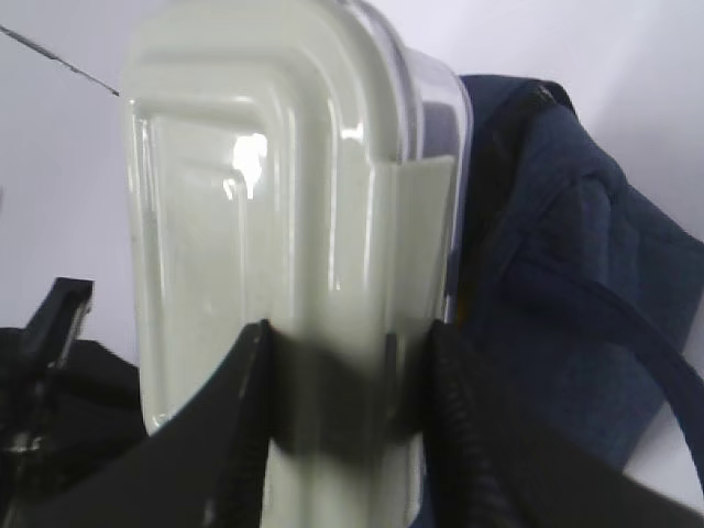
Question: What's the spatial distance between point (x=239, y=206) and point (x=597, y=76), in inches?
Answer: 14.5in

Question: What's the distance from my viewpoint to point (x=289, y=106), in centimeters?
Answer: 9.8cm

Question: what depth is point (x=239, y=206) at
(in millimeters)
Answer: 115mm

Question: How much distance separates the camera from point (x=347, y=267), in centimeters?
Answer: 9.9cm

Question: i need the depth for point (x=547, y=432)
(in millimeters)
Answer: 76mm

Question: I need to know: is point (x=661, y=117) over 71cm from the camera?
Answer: No

